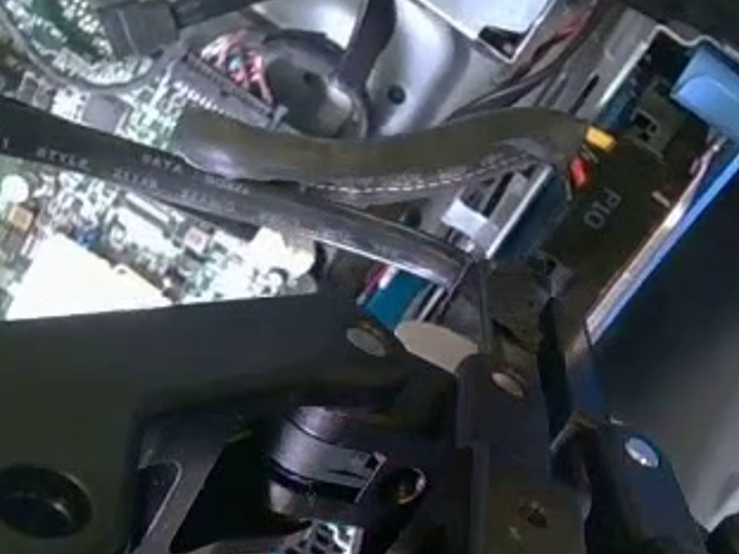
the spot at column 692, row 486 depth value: 8in.
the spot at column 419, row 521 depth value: 4in.
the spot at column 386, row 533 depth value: 4in.
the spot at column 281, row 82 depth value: 11in.
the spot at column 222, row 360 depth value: 4in.
